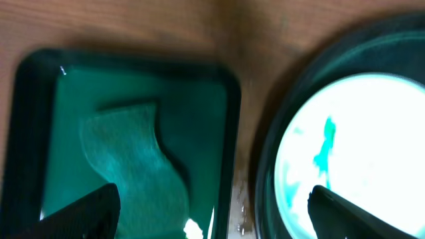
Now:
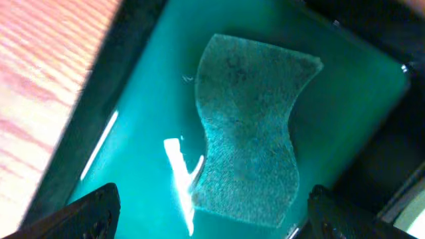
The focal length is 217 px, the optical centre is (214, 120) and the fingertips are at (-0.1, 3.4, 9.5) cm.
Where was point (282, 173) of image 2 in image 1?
[167, 187]
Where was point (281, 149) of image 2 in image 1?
[160, 170]
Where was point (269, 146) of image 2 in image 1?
[150, 172]
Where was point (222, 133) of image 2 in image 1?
[115, 177]
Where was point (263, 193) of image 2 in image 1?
[160, 206]
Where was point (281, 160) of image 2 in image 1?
[163, 178]
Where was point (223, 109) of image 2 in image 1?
[107, 162]
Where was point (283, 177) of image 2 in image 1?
[169, 189]
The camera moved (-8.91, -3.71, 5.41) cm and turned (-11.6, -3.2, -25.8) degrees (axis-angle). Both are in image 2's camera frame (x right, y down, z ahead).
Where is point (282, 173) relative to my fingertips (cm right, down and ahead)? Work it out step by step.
In image 1: (167, 187)
Lens distortion: small
With the camera's turn undone = (167, 187) rotated by (11.6, 3.2, 25.8) degrees = (167, 119)
Shift in x = 167 - 282 = -115 px
Pixels from centre = 167 - 214 = -47 px
Depth = (focal length · move right - pixels from centre · move ahead) / shift = (217 · (-8.91) - (-47) · 5.41) / (-115) = (-1933.47 - (-254.27)) / (-115) = -1679.2 / (-115) = 14.6 cm
Right of the camera = (x - centre x) · depth / focal length = (282 - 214) · 14.6 / 217 = 4.6 cm
Down from the camera = (y - centre y) · depth / focal length = (173 - 120) · 14.6 / 217 = 3.6 cm
From the fingertips = (right, down, depth) - fingertips = (4.6, 3.6, 14.6) - (-0.1, 3.4, 9.5) = (4.7, 0.2, 5.1) cm
Between the fingers? no
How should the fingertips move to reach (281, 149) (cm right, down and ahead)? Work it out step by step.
In image 1: (160, 170)
Lens distortion: small
With the camera's turn undone = (160, 170) rotated by (11.6, 3.2, 25.8) degrees = (167, 101)
Shift in x = 167 - 281 = -114 px
Pixels from centre = 167 - 214 = -47 px
Depth = (focal length · move right - pixels from centre · move ahead) / shift = (217 · (-8.91) - (-47) · 5.41) / (-114) = (-1933.47 - (-254.27)) / (-114) = -1679.2 / (-114) = 14.7 cm
Right of the camera = (x - centre x) · depth / focal length = (281 - 214) · 14.7 / 217 = 4.5 cm
Down from the camera = (y - centre y) · depth / focal length = (149 - 120) · 14.7 / 217 = 2.0 cm
From the fingertips = (right, down, depth) - fingertips = (4.5, 2.0, 14.7) - (-0.1, 3.4, 9.5) = (4.6, -1.4, 5.2) cm
Between the fingers? no
